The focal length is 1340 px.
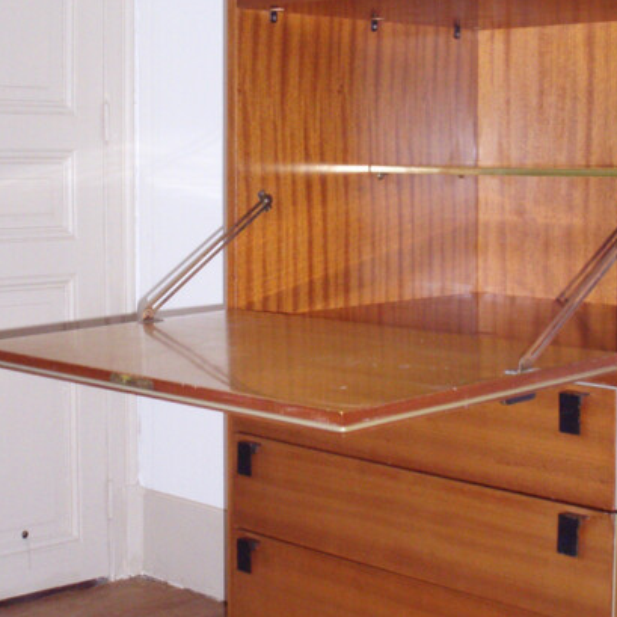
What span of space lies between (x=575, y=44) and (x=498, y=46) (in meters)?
0.18

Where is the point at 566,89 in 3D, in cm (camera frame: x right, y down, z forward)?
(50, -42, 259)

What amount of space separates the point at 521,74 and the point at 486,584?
108 cm

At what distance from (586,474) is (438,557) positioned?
0.98 ft

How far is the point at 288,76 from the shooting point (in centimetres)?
236

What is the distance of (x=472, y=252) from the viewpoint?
2750 mm

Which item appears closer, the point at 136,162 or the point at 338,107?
the point at 338,107

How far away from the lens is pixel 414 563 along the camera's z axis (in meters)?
2.13

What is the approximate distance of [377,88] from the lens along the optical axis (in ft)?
8.09

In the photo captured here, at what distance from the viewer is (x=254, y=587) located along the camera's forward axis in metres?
2.37

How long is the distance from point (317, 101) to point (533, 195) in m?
0.53

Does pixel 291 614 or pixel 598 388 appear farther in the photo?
pixel 291 614

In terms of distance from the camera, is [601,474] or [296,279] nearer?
[601,474]

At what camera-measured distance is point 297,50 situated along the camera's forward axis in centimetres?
236

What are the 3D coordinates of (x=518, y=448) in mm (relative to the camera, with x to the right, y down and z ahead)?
(313, 209, 2006)

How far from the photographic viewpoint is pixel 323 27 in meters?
2.39

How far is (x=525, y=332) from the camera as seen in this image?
7.26 ft

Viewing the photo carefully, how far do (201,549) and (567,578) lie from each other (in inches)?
69.9

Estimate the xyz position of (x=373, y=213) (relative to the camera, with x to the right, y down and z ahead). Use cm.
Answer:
(12, -18, 248)

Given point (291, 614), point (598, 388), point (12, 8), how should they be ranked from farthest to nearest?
1. point (12, 8)
2. point (291, 614)
3. point (598, 388)

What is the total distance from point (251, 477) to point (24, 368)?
1.93 ft

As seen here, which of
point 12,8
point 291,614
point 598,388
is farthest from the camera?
point 12,8

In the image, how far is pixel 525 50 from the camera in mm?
2635
